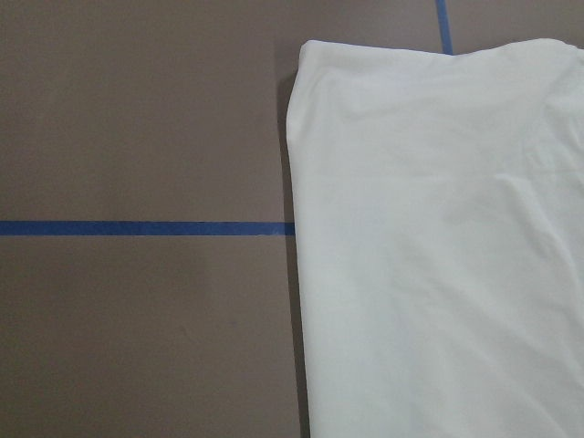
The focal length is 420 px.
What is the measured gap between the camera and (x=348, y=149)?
1.111 feet

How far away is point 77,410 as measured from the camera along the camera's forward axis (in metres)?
0.264

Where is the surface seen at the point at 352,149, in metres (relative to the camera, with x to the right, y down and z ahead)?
(0.048, -0.058, 0.339)

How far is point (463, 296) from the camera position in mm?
326

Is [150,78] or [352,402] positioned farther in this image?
[150,78]

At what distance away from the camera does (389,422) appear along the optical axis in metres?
0.297

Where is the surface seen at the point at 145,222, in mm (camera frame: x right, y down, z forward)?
(-103, 0, 299)

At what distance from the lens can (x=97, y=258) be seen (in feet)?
0.944

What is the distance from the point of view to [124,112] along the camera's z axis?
316mm

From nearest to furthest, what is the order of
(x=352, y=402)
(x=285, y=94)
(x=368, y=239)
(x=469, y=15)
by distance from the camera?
(x=352, y=402) → (x=368, y=239) → (x=285, y=94) → (x=469, y=15)

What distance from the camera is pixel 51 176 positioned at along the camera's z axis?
29.5 centimetres

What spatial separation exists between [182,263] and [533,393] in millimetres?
278

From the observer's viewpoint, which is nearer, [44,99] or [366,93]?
[44,99]

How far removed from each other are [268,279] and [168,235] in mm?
77

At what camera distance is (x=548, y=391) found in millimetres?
321

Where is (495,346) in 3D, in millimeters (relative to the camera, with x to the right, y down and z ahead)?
(154, 95, 321)

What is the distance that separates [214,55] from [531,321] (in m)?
0.327

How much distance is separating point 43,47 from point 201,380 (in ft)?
0.884

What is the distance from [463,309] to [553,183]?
144mm

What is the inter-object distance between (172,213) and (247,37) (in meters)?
0.162

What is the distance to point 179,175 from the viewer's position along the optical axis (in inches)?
12.27

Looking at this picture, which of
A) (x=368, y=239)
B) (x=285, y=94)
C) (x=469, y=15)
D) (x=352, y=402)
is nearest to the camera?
(x=352, y=402)

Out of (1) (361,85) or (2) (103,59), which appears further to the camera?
(1) (361,85)
